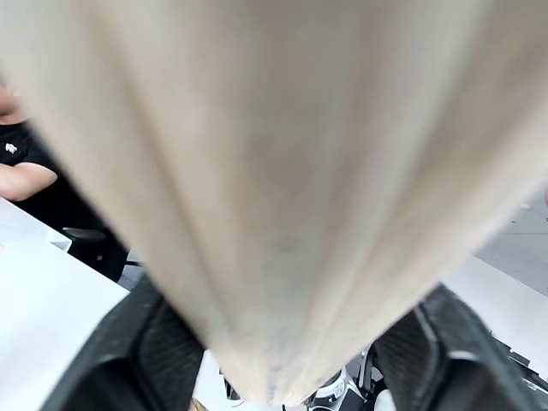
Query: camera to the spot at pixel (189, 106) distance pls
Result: approx. 0.047 meters
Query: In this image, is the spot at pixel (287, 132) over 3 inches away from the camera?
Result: no
